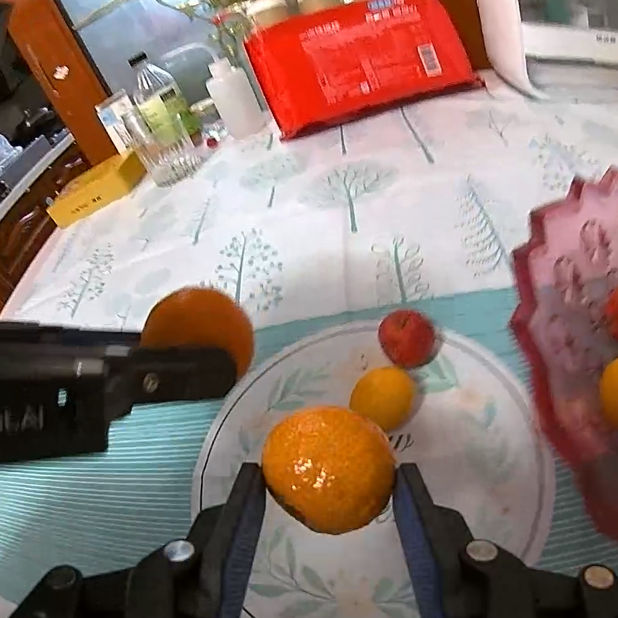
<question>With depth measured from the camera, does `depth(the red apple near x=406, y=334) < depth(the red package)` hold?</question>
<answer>yes</answer>
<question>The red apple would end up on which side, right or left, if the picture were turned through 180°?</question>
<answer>left</answer>
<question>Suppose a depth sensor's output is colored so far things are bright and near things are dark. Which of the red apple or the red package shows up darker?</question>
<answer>the red apple</answer>
